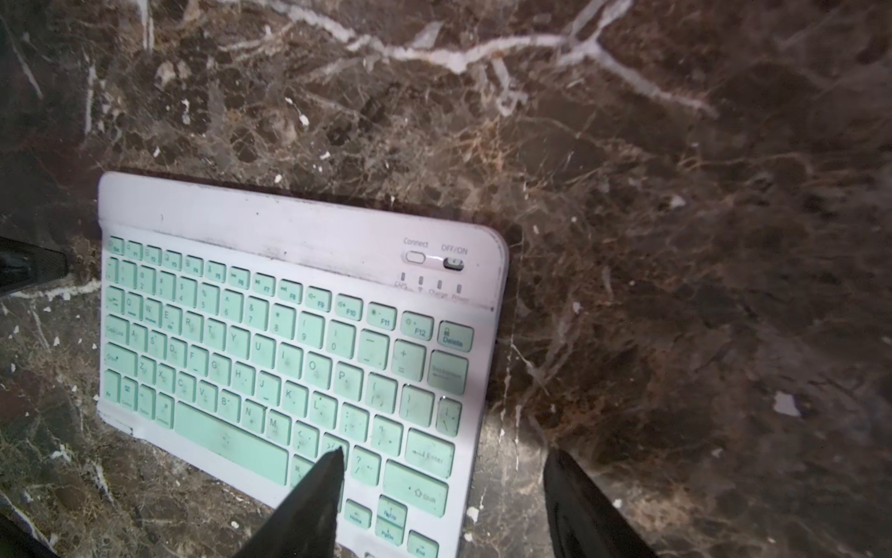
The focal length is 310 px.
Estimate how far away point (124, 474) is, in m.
0.209
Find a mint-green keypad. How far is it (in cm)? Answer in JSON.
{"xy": [373, 342], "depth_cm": 13.7}
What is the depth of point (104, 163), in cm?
19.2
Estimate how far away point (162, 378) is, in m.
0.183
